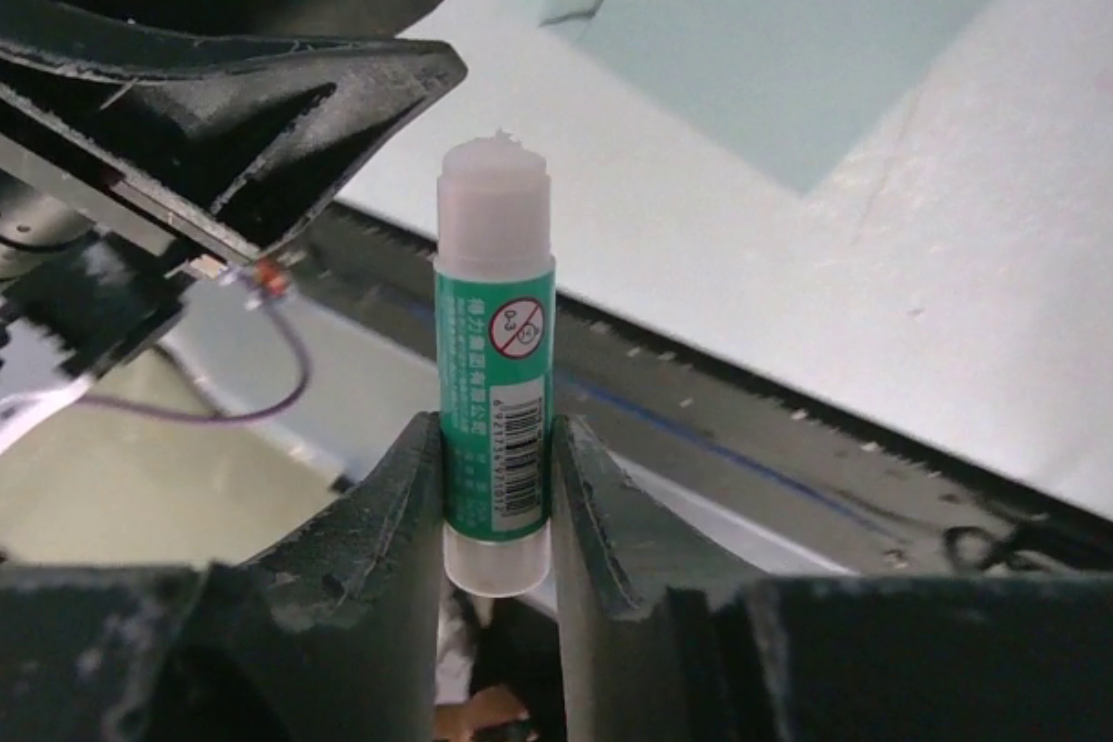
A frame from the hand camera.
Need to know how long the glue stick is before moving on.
3 inches

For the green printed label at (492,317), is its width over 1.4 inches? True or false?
false

